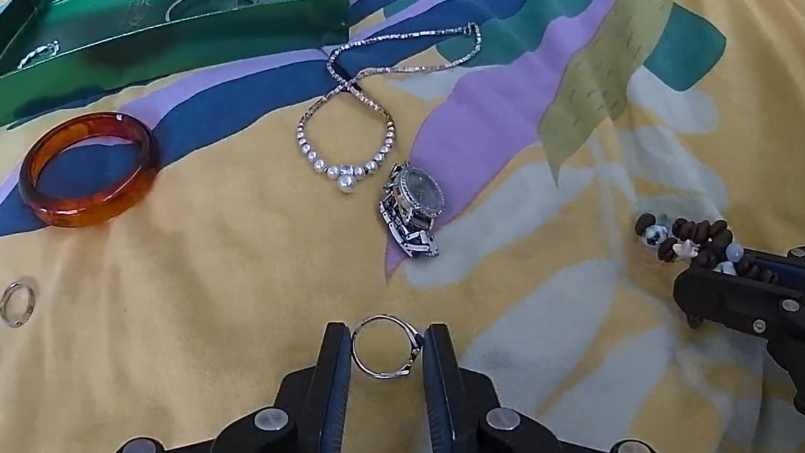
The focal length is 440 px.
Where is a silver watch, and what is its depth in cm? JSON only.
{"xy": [409, 203], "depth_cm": 17.0}
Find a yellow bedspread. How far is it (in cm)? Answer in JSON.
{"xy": [668, 60], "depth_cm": 19.5}
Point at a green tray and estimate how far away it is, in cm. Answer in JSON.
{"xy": [103, 9], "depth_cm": 28.7}
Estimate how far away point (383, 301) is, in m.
0.149
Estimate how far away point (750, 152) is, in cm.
16.0
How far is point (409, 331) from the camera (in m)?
0.139
